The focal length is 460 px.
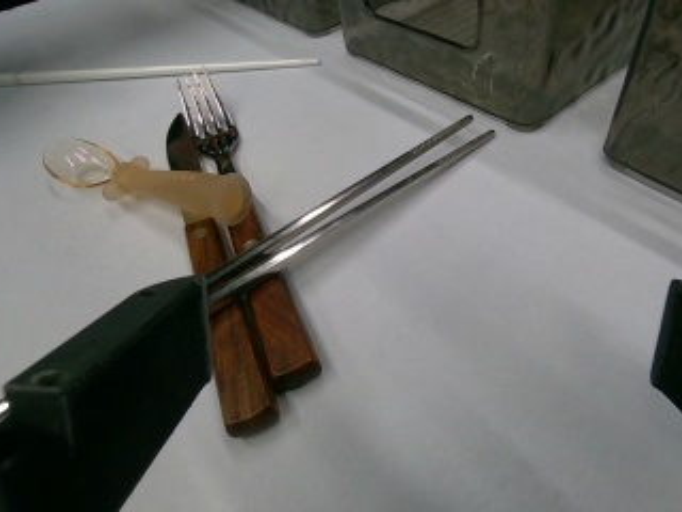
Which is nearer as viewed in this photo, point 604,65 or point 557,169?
point 557,169

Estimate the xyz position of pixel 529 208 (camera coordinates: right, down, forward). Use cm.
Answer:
(7.8, -2.0, 18.4)

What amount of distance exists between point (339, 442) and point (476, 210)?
107 millimetres

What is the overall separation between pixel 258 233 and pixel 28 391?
13.6 centimetres

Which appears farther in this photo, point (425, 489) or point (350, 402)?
point (350, 402)

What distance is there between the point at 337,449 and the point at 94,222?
0.164m

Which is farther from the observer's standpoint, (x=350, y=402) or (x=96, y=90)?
(x=96, y=90)

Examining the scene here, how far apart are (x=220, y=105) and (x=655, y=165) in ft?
0.731

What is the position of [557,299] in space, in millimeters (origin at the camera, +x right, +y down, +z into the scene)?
(75, 15, 154)

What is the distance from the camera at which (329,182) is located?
0.218 metres

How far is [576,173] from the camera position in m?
0.192

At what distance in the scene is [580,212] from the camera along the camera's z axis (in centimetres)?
17.8

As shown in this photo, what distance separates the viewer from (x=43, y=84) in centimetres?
34.7

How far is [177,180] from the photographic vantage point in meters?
0.200

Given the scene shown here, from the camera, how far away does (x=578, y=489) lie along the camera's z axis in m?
0.115

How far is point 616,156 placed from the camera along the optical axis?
0.187 metres

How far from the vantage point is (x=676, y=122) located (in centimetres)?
15.8
